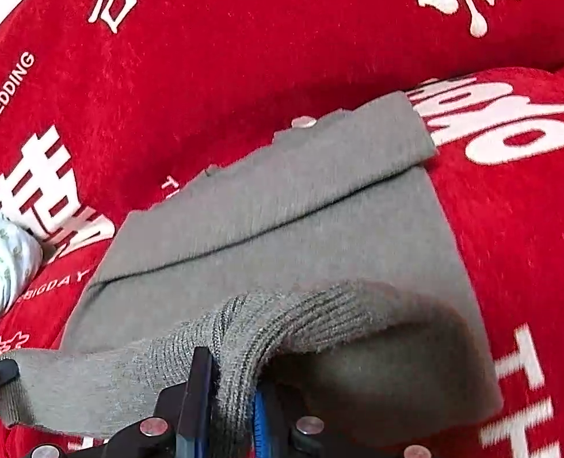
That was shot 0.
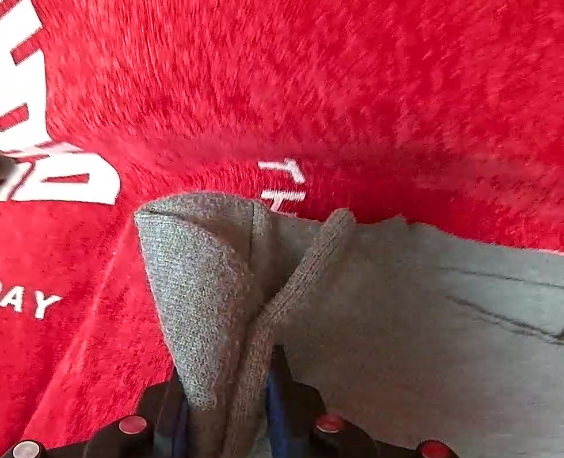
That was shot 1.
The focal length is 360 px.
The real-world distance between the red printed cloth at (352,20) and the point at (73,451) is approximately 16 cm.
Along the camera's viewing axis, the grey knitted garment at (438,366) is 14 cm out.
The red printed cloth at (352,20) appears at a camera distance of 11 cm.
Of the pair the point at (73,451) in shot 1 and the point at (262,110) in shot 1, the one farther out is the point at (262,110) in shot 1.
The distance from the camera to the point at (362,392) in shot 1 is 13 cm.
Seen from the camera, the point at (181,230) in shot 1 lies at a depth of 11 cm.
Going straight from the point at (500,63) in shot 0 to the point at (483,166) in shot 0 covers 26 cm.
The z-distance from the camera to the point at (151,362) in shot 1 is 19 cm.
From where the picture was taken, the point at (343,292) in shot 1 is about 15 cm away.
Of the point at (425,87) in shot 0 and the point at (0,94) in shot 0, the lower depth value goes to the point at (425,87) in shot 0.
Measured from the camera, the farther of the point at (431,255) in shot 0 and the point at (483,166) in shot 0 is the point at (483,166) in shot 0.
